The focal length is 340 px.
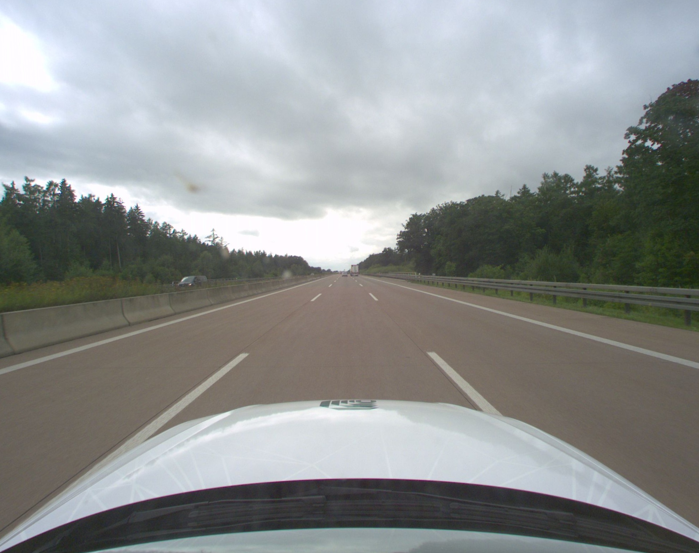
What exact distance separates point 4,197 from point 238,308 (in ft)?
316

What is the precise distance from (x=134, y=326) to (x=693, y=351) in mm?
13066

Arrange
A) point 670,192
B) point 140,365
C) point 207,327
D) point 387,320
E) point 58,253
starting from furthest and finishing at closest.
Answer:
point 58,253 > point 670,192 > point 387,320 > point 207,327 > point 140,365

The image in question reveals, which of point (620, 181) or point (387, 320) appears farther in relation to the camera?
point (620, 181)

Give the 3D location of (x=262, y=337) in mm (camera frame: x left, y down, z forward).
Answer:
(2051, 1413, 8062)

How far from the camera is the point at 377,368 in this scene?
5.43m

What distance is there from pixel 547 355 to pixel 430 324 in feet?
13.0

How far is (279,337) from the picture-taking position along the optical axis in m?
8.11

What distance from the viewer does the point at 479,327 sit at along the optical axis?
30.1ft

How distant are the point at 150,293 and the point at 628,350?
13.5 meters

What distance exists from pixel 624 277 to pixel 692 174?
1587 centimetres

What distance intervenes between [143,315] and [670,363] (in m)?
13.0

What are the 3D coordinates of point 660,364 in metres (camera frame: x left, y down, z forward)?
(-4.90, 1.36, 5.58)

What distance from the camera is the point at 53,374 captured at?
17.4 ft

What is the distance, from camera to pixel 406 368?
551cm

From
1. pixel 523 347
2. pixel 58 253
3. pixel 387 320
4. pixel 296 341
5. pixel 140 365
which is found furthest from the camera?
pixel 58 253

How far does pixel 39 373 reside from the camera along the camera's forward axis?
5.40 metres

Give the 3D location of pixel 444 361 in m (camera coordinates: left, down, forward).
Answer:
(-1.59, 1.40, 5.85)

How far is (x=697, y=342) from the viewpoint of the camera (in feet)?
23.6

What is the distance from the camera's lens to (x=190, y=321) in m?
11.0

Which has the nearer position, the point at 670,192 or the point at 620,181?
the point at 670,192

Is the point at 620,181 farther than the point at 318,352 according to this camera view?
Yes

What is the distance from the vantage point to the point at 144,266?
75.0m
